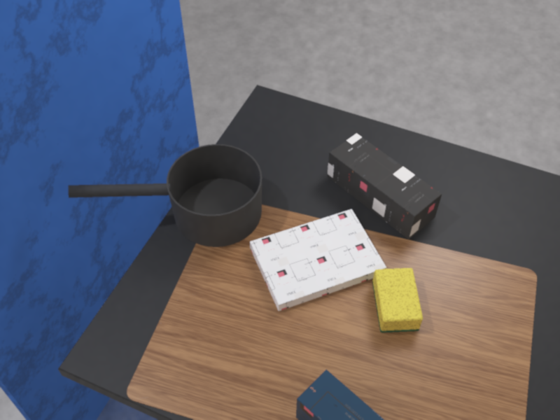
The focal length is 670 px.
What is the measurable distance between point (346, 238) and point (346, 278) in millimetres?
85

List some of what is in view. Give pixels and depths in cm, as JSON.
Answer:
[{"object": "pot", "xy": [202, 192], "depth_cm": 129.1}, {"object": "box", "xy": [316, 259], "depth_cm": 117.2}, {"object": "sponge", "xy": [397, 300], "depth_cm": 109.9}]

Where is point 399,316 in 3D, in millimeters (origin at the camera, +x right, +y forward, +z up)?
(193, 1081, -171)

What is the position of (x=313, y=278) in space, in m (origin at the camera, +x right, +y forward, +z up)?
(0.057, 1.148, -0.117)

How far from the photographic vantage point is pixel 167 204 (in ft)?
5.59

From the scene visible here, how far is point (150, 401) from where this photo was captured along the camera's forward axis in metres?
1.03

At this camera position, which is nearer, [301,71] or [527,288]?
[527,288]

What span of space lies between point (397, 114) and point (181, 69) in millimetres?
1111

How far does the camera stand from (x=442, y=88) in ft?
8.27

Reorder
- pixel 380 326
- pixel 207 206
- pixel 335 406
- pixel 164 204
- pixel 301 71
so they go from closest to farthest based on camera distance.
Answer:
pixel 335 406, pixel 380 326, pixel 207 206, pixel 164 204, pixel 301 71

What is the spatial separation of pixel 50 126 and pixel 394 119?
1.51 metres

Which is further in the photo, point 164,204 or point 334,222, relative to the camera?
point 164,204

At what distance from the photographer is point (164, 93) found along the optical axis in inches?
58.78

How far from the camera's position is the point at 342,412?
949 millimetres

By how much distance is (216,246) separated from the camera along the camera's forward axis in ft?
3.98

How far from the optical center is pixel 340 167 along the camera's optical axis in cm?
126.6

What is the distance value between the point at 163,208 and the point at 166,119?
252 mm

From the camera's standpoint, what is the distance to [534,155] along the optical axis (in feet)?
7.57
